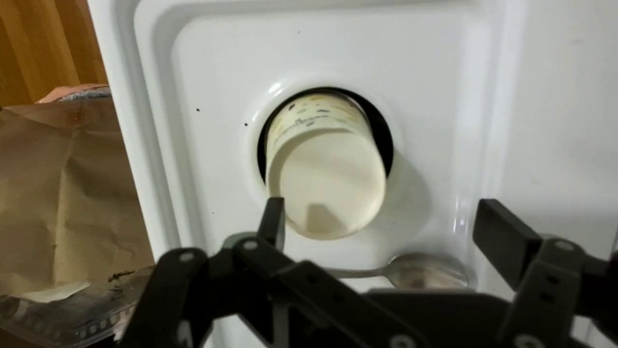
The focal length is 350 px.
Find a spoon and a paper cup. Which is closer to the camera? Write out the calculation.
Spoon: pixel (417, 271), depth ≈ 28.1 cm
Paper cup: pixel (325, 167), depth ≈ 17.6 cm
Compare the depths: 17.6 < 28.1
Answer: paper cup
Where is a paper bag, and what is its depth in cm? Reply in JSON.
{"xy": [74, 238], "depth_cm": 37.4}
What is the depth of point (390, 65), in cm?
24.1
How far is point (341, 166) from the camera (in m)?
0.18
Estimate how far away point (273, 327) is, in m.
0.10
